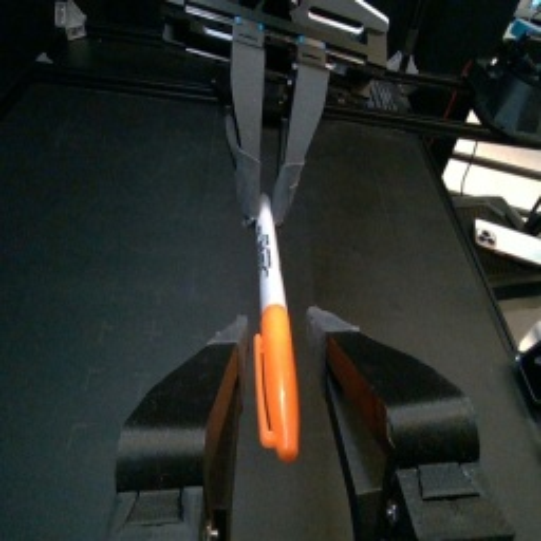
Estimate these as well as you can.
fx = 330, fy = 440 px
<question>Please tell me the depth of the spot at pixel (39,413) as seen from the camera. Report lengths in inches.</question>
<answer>That's 11.7 in.</answer>
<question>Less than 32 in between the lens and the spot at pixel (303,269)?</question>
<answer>Yep</answer>
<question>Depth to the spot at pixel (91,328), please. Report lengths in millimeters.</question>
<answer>348 mm, roughly.</answer>
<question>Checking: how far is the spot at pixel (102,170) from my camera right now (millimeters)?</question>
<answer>Roughly 481 mm from the viewpoint.</answer>
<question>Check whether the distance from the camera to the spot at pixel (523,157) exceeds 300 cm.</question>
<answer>Nope</answer>
